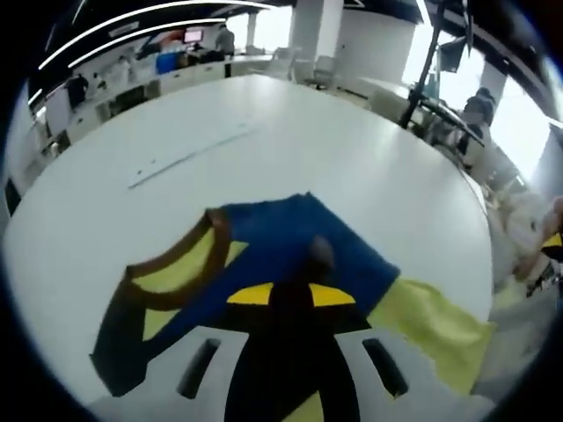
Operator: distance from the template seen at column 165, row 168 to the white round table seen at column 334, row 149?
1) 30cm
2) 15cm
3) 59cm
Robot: 1) 30cm
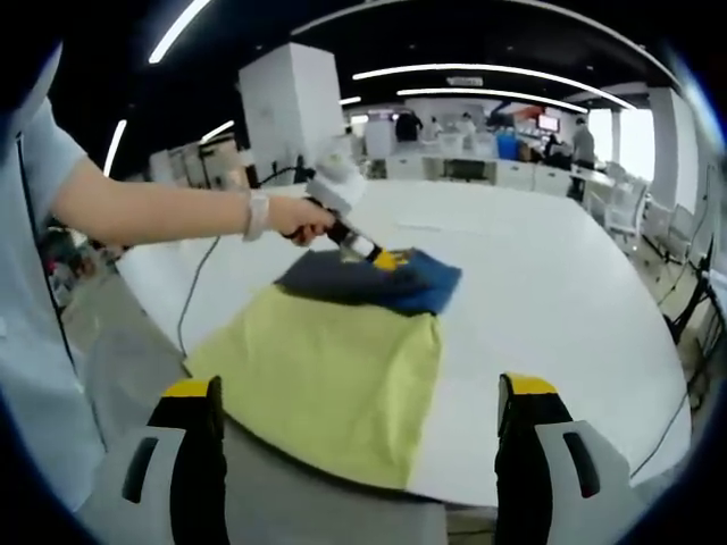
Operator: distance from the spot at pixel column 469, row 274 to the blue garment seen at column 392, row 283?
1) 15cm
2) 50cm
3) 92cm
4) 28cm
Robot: 1) 15cm
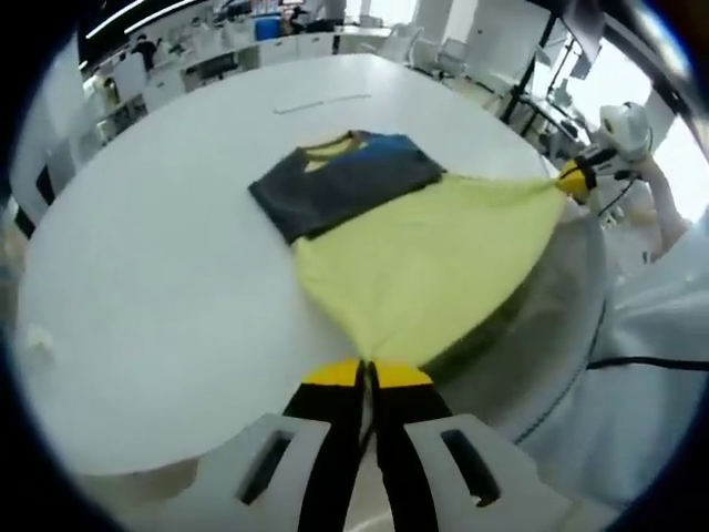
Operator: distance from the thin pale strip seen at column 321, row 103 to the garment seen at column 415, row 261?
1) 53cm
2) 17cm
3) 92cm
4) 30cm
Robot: 1) 53cm
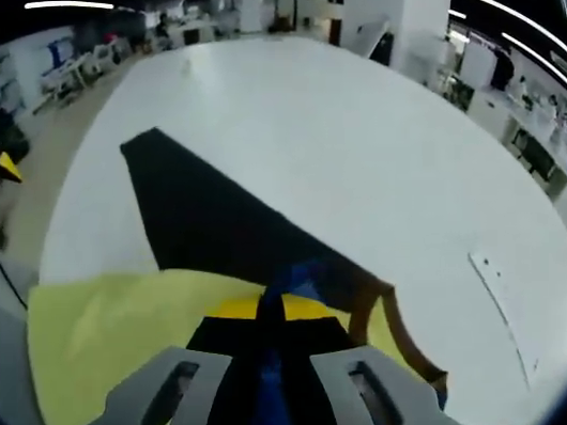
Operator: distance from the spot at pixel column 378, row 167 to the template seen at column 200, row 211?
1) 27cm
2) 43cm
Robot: 1) 27cm
